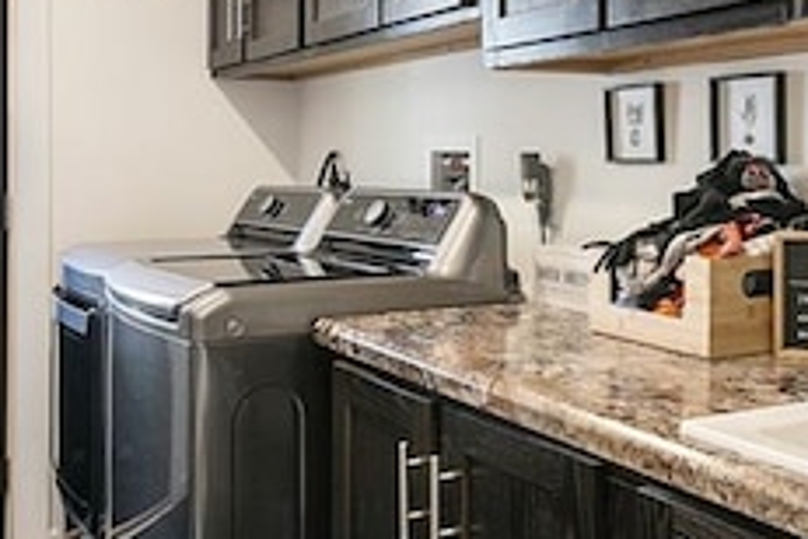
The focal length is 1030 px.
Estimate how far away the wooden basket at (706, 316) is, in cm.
150.1
